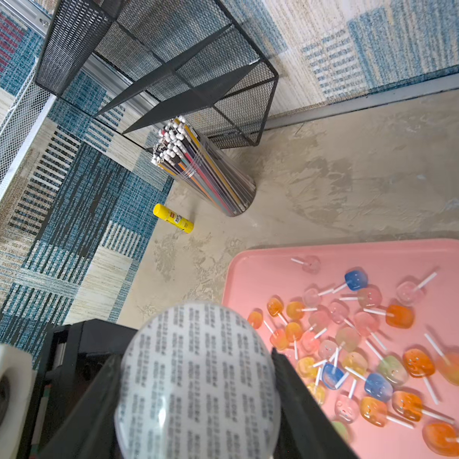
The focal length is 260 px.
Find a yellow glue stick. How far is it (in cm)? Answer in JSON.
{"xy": [163, 212], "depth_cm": 54.0}
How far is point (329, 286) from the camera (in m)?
0.324
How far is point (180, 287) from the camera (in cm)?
54.1
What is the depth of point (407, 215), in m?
0.298
